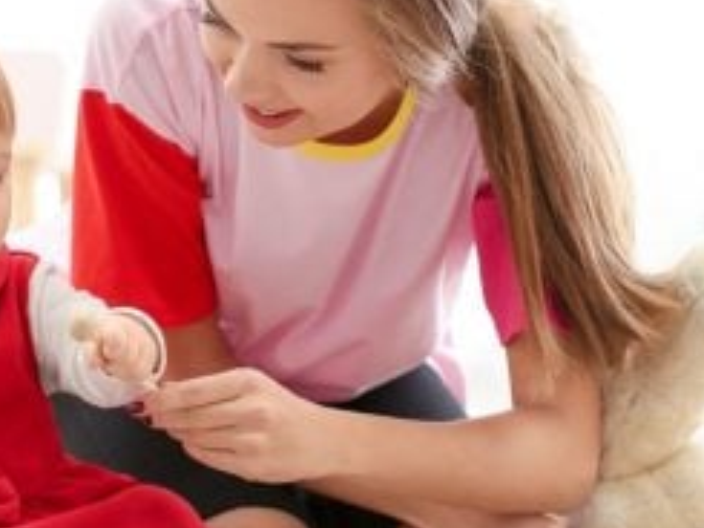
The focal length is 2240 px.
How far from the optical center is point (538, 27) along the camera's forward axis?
1.46 m

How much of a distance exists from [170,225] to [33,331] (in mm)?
161

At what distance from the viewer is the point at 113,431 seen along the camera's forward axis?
1.61 m

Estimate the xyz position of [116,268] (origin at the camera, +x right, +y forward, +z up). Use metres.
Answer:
(-0.16, 1.51, 0.00)

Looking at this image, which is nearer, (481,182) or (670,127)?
(481,182)

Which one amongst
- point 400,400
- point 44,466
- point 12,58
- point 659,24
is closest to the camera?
point 44,466

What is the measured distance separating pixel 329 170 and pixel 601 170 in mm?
181

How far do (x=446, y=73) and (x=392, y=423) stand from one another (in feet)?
0.78

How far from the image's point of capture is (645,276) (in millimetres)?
1552

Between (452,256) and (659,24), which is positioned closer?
(452,256)

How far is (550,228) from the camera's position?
1460 millimetres

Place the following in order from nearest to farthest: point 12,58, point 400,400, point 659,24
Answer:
point 400,400 → point 12,58 → point 659,24

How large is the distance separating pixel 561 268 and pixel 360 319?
177 millimetres

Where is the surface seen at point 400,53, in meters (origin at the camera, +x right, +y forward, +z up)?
(0.03, 1.32, 0.12)

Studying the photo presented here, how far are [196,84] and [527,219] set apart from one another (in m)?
0.24

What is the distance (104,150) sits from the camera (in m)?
1.52

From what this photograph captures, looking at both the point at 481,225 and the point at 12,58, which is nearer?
the point at 481,225

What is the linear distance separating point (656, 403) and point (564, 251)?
0.14 metres

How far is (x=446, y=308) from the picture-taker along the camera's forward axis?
166 cm

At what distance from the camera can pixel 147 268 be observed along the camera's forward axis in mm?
1513

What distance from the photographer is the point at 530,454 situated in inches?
59.0

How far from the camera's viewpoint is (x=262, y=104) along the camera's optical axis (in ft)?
4.30

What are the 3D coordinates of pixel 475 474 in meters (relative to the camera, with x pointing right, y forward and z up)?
(0.08, 1.48, -0.14)
